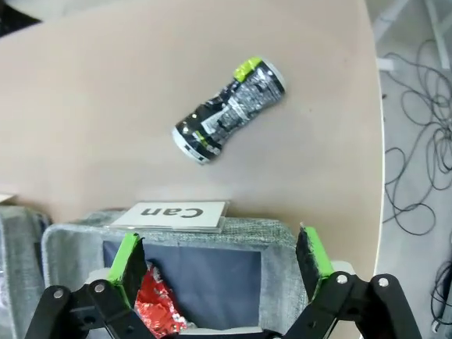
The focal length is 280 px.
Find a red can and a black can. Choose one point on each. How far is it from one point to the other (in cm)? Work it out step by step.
Red can: at (152, 305), depth ≈ 29.9 cm
Black can: at (228, 109), depth ≈ 29.1 cm
Offset across the image ≈ 23.9 cm
Depth offset = 29.9 - 29.1 = 0.8 cm
Distance = √(offset across the image² + depth offset²) = √(23.9² + 0.8²) = 23.9 cm
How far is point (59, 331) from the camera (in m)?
0.073
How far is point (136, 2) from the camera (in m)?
0.373
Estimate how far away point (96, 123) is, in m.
0.369
